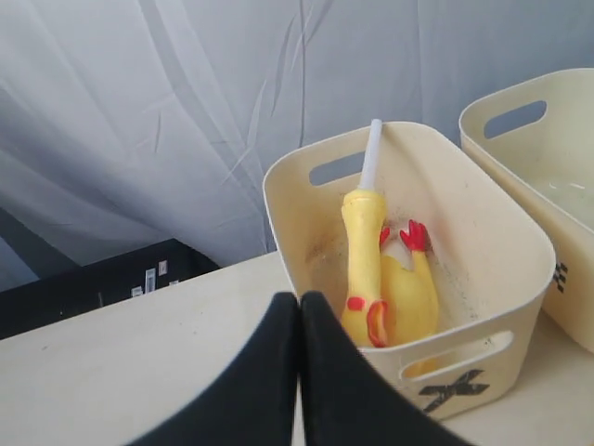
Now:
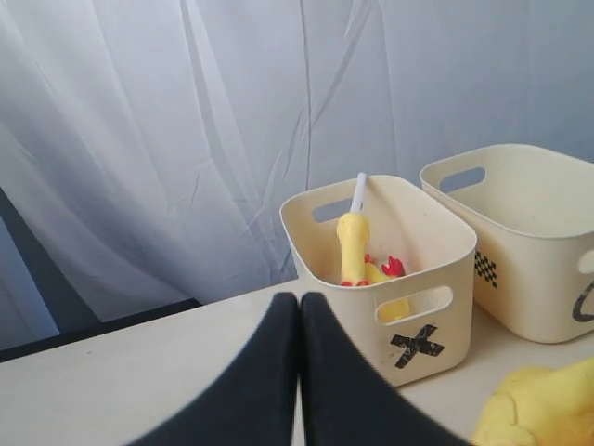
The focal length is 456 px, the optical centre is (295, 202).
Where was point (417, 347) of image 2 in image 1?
[453, 391]
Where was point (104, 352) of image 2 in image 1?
[63, 349]
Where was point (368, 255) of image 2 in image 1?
[382, 220]
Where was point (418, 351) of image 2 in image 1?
[454, 395]
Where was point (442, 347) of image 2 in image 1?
[486, 386]
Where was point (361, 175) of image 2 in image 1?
[376, 123]
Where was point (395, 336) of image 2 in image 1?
[426, 388]
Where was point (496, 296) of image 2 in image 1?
[562, 302]
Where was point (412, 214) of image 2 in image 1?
[445, 178]
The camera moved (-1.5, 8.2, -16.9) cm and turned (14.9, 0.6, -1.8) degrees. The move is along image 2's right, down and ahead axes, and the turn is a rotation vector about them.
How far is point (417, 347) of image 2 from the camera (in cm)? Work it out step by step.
Match in image 1: (453, 391)
Lens distortion: small
With the camera's turn undone = (453, 391) rotated by (-14.9, -0.6, 1.8) degrees = (464, 556)
Disparity in y = 556 - 347 = 209 px
Pixels from centre = 556 - 202 = 354 px
Depth = (focal length × move down - pixels from centre × move ahead) / disparity = (456 × 8.2 - 354 × (-16.9)) / 209 = (3739.2 - (-5982.6)) / 209 = 9721.8 / 209 = 46.5 cm
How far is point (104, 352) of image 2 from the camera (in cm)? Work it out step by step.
Match in image 1: (63, 349)
Lens distortion: small
With the camera's turn undone = (63, 349) rotated by (-14.9, -0.6, 1.8) degrees = (19, 488)
Disparity in y = 488 - 352 = 136 px
Pixels from centre = 488 - 202 = 286 px
Depth = (focal length × move down - pixels from centre × move ahead) / disparity = (456 × 8.2 - 286 × (-16.9)) / 136 = (3739.2 - (-4833.4)) / 136 = 8572.6 / 136 = 63.0 cm
